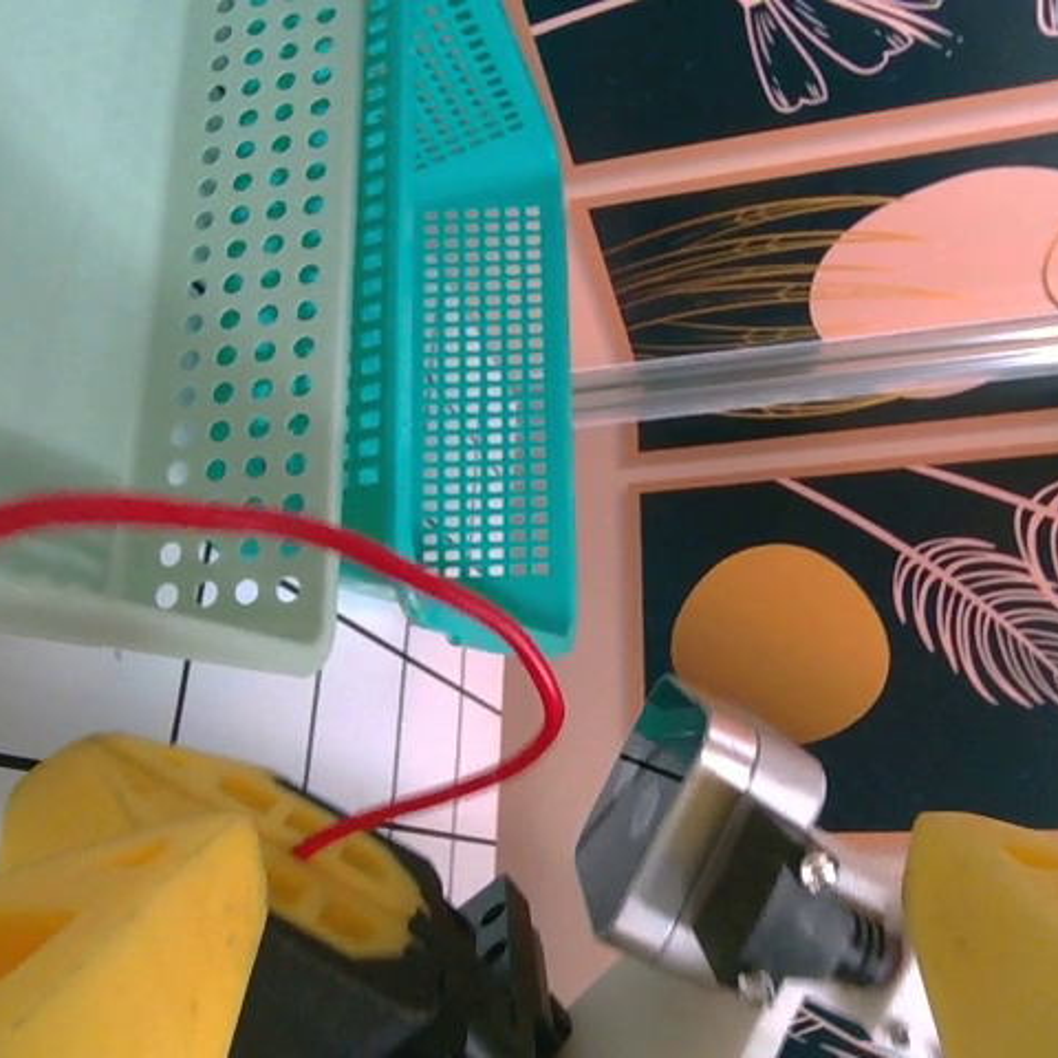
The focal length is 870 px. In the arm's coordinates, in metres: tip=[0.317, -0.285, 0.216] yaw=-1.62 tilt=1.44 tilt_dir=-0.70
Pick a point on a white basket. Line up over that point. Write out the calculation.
White basket: at (62, 166)
Going straight down, the gripper lands: left of the picture
Error right in the picture ~ 0.072 m
Error up in the picture ~ 0.230 m
Picture right, in the arm's axes = (cos(yaw), sin(yaw)) = (cos(-1.62), sin(-1.62)) = (-0.049, -0.999)
Picture up, in the arm's axes = (-sin(yaw), cos(yaw)) = (0.999, -0.049)
Move = error right * picture right + error up * picture up = 0.072 * (-0.049, -0.999) + 0.230 * (0.999, -0.049) = (0.226, -0.083) m
Goal = tip + move = (0.317, -0.285) + (0.226, -0.083) = (0.543, -0.368) m
Length of the move = sqrt(0.226**2 + (-0.083)**2) = 0.241 m
Lined up before moving (within 0.02 m)? 0.241 >= 0.02, so no
